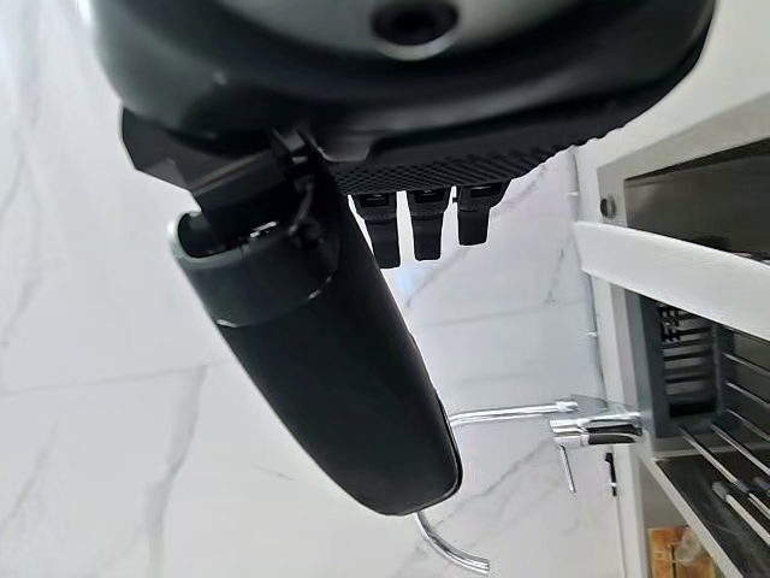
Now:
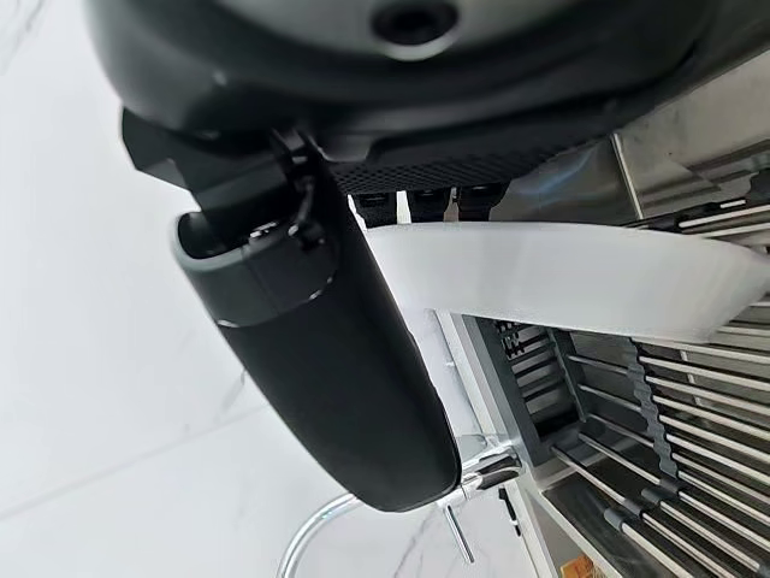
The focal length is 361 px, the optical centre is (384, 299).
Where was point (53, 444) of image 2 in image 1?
hidden
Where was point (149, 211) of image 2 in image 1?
hidden
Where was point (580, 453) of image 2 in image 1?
[707, 440]
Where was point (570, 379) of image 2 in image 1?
[719, 375]
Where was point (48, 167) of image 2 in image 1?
hidden
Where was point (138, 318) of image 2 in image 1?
hidden
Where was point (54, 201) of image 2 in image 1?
hidden
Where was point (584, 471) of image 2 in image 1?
[707, 453]
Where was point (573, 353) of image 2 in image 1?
[731, 352]
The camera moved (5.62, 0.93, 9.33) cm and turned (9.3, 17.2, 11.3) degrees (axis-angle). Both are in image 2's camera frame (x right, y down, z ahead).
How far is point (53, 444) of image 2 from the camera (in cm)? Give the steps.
Same point in image 1: hidden, so can't triangulate
Depth ≈ 42.8 cm
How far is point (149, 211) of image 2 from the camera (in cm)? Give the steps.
Same point in image 1: hidden, so can't triangulate
Depth ≈ 44.5 cm
